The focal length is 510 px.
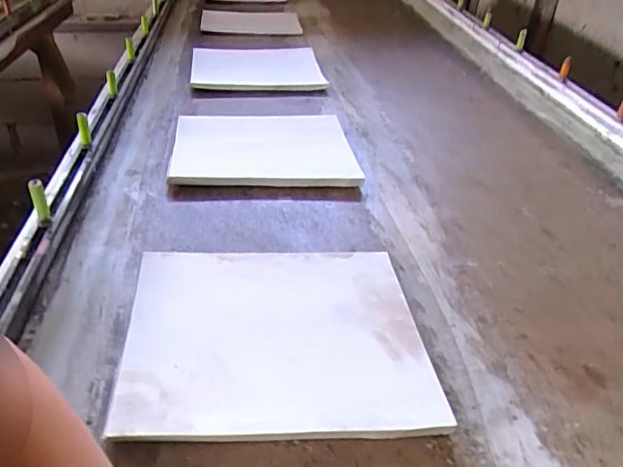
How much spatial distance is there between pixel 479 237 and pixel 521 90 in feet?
2.008

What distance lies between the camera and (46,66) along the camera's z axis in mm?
1547

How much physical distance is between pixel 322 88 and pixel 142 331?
70.1cm

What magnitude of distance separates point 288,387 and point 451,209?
14.73 inches

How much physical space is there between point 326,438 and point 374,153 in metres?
0.518

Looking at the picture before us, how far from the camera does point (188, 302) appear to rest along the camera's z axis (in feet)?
1.632

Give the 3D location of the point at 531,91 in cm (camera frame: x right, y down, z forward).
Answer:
(45.7, -29.8, 111.3)

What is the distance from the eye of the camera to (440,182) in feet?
2.481

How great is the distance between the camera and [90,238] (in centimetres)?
57.4

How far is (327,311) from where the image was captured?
19.52 inches

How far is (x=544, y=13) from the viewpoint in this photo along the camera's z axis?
188.2 cm

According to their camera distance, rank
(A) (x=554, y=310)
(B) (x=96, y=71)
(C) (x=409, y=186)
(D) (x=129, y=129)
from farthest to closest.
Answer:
(B) (x=96, y=71)
(D) (x=129, y=129)
(C) (x=409, y=186)
(A) (x=554, y=310)

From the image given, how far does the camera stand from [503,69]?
120.4 centimetres

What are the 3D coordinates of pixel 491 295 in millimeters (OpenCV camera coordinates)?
(190, 66, 566)

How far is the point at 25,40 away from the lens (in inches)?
58.79

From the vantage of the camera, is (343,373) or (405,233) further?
(405,233)

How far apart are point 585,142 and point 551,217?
0.974 feet

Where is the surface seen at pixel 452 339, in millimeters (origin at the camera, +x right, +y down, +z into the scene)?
(133, 100, 503)

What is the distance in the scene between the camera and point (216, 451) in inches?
15.20

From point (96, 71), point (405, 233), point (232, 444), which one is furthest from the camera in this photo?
point (96, 71)

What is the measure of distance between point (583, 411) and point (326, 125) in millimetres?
564

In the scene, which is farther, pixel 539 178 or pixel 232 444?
pixel 539 178

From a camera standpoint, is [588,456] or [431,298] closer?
[588,456]
